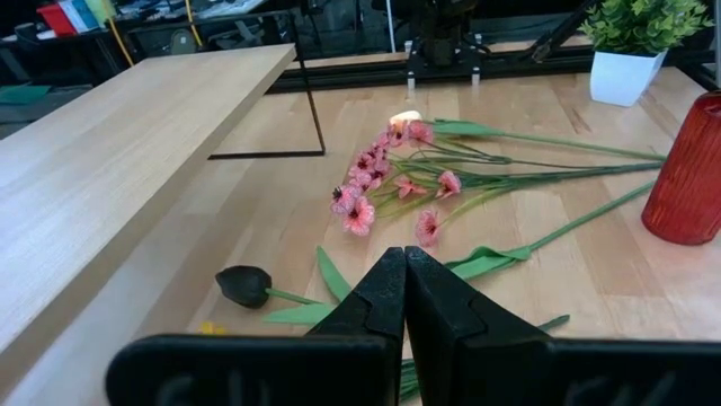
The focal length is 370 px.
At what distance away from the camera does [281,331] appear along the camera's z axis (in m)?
0.292

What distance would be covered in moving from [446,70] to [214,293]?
1.607 ft

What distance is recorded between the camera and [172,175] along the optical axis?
0.218 meters

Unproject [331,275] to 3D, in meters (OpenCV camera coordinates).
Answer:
(-0.028, 0.061, 0.323)

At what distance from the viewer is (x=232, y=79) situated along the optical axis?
1.103ft

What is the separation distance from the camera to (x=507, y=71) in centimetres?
59.6

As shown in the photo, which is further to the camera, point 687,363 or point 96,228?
point 96,228

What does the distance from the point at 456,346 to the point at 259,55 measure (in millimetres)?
390

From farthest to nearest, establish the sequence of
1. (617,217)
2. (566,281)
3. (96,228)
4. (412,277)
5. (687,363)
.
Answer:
(617,217) > (566,281) > (96,228) > (412,277) > (687,363)

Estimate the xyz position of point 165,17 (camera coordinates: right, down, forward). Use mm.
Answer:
(-934, -891, 1699)

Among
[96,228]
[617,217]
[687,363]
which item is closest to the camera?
[687,363]

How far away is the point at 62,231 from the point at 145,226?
0.129ft

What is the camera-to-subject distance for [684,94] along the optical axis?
19.31 inches

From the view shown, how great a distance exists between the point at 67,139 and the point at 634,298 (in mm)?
452

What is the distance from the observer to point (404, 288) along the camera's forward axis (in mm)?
83

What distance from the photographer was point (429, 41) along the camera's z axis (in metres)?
0.590

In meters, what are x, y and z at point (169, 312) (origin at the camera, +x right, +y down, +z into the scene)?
(-0.173, 0.094, 0.322)

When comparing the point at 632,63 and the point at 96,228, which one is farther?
the point at 632,63

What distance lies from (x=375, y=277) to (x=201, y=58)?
1.366 ft

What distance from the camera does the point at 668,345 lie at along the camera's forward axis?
0.035 meters

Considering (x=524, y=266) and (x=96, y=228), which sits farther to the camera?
(x=524, y=266)

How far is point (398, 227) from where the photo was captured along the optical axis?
0.366 metres

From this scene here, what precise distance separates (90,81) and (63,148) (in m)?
2.611
